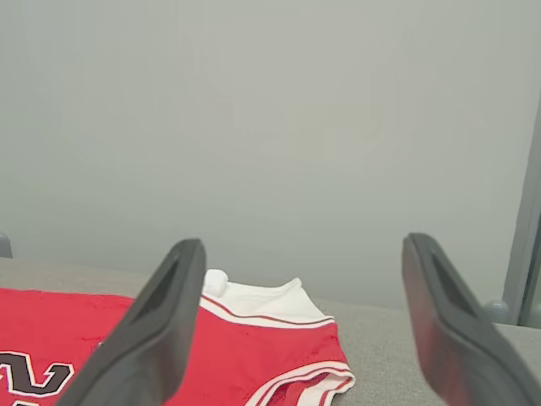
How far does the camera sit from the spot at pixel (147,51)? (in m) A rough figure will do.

The depth is 0.79 metres.

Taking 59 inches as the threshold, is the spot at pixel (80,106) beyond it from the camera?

No

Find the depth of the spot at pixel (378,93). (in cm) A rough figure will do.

71 centimetres or so.

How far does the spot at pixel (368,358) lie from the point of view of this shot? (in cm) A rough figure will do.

Approximately 41 centimetres.

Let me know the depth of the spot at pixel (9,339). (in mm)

Depth: 435 millimetres.

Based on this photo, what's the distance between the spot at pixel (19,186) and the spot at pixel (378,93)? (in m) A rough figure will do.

Close to 0.70 metres.

